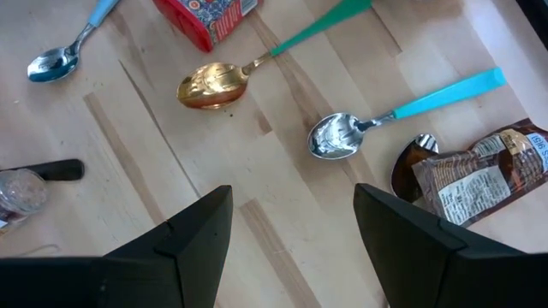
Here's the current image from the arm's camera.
Query: Is the small brown packet positioned to the left or right of the gripper in this frame? Reply in plain English.
Result: From what I can see, right.
Query: What distance lies between the turquoise handle located at 490,79 and the tips of the gripper? In cm, please. Reply in plain English.
Result: Distance is 25.1 centimeters.
Query: Is the metal spoon located at 336,137 found on the right side of the jaws from the camera's view? (yes/no)
Result: Yes.
Query: in gripper-cam coordinates, is the gold spoon located at 214,85 an up move or a down move? Reply in plain English.
Result: Direction: up.
Query: how far away is the metal spoon located at 336,137 from the camera in this shot
In cm, please. Reply in plain English.
Result: Roughly 23.9 centimeters.
Query: how far do the fingers have to go forward to get to the gold spoon located at 214,85
In cm, please. Reply in plain English.
Result: Something like 13.5 centimeters.
